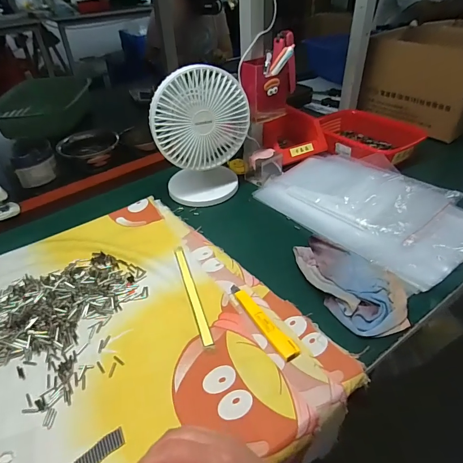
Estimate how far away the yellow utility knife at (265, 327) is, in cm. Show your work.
Edges: (230, 288), (295, 357)
Physical size across the line of sight ≈ 11.8 cm
Size in the image = √((295 − 230)² + (357 − 288)²) = 95 px
Focal length ≈ 350 px
Depth = focal length × physical size / size in the image = 350 × 11.8 / 95 = 43.5 cm
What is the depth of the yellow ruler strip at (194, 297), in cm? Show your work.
Edges: (178, 247), (209, 347)
Physical size across the line of sight ≈ 14.4 cm
Size in the image = √((209 − 178)² + (347 − 247)²) = 105 px
Depth = focal length × physical size / size in the image = 350 × 14.4 / 105 = 48.0 cm
